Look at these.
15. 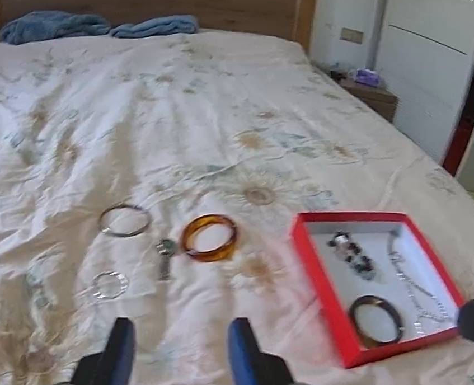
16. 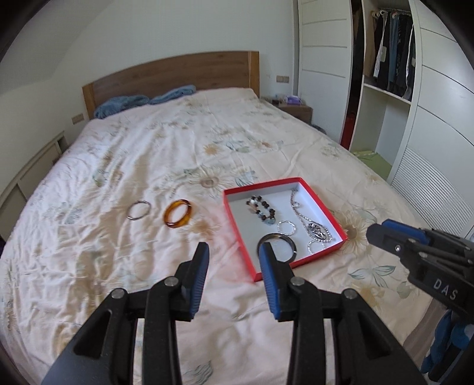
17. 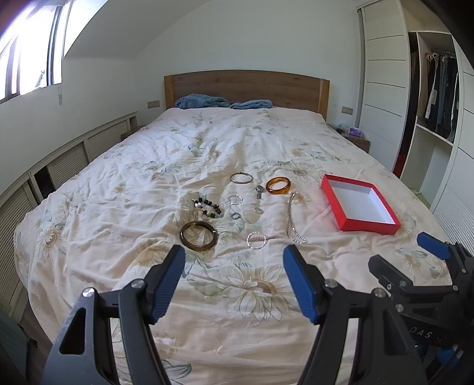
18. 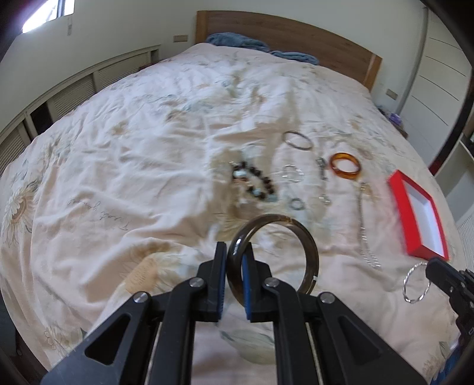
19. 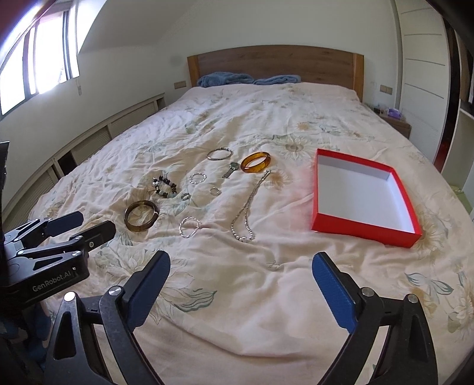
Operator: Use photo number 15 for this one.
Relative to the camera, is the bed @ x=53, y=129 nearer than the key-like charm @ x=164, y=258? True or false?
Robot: false
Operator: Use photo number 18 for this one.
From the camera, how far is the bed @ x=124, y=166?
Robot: Roughly 25 centimetres.
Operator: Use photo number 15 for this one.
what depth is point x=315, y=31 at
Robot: Maybe 195 centimetres.
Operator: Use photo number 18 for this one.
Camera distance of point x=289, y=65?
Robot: Approximately 96 centimetres.
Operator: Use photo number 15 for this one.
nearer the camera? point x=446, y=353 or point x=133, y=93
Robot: Point x=446, y=353 sits closer.
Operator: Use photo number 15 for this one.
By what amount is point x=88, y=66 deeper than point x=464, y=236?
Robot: 52 centimetres behind.
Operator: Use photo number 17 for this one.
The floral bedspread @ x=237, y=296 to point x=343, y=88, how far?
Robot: About 240 centimetres, straight-line.
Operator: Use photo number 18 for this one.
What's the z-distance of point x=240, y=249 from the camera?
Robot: Close to 11 centimetres.
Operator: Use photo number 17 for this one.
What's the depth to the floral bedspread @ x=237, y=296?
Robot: Around 25 centimetres.
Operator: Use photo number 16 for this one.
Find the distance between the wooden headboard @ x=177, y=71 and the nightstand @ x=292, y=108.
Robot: About 120 centimetres, straight-line.
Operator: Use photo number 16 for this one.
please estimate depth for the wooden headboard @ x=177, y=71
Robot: Close to 136 centimetres.
